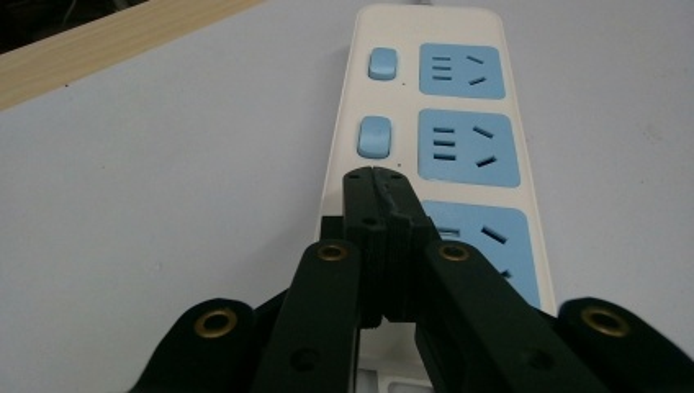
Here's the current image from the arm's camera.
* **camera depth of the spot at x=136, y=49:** 212 mm.
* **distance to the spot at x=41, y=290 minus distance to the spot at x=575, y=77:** -57 mm.
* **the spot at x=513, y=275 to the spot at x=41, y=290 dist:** 166 mm.
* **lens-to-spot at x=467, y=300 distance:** 60 mm.
